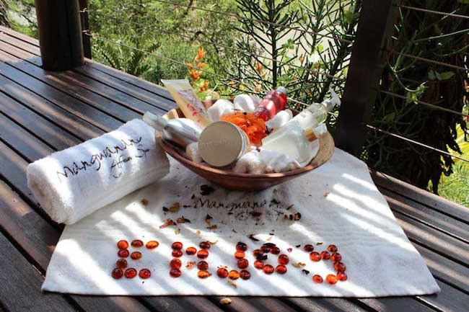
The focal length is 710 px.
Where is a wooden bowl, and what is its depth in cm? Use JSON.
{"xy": [250, 179], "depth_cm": 114.5}
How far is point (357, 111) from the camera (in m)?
1.45
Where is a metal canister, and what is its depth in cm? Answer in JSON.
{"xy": [222, 144], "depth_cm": 115.3}
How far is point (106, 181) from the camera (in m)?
1.17
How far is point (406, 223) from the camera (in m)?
1.26
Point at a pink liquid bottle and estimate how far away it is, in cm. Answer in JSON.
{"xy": [271, 104], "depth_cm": 132.6}
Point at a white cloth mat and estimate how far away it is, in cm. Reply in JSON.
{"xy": [230, 215], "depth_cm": 120.6}
